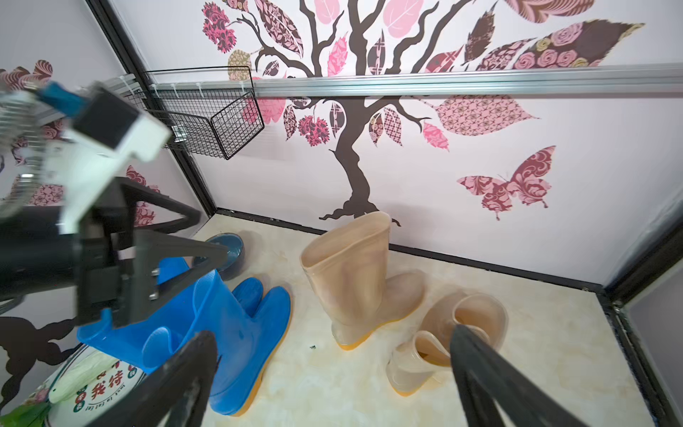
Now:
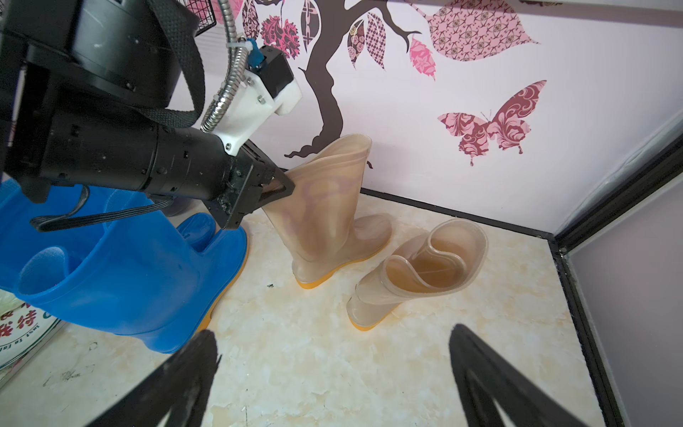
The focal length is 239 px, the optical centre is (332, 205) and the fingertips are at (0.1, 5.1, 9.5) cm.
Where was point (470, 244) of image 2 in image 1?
[493, 316]
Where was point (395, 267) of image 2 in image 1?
[423, 344]
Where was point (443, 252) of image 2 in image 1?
[468, 326]
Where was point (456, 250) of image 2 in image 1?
[481, 322]
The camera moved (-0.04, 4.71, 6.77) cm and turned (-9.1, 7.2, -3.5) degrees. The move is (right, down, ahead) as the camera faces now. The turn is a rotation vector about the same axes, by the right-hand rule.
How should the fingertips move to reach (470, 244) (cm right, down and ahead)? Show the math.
Match in image 1: (493, 316)
Lens distortion: small, but non-square pixels can throw off triangulation
Depth ≈ 25.2 cm
Right of the camera ≈ 14.6 cm
Down from the camera ≈ 3.8 cm
From the fingertips = (right, down, depth) - fingertips = (14.6, 3.8, 25.2) - (0.1, 5.1, 9.5) = (14.5, -1.3, 15.7) cm
Between the fingers? no
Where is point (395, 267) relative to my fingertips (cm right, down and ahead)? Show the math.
Match in image 1: (423, 344)
Lens distortion: small, but non-square pixels can throw off triangulation
Depth ≈ 22.7 cm
Right of the camera ≈ 6.0 cm
Down from the camera ≈ 5.5 cm
From the fingertips = (right, down, depth) - fingertips = (6.0, 5.5, 22.7) - (0.1, 5.1, 9.5) = (5.9, 0.4, 13.2) cm
Between the fingers? no
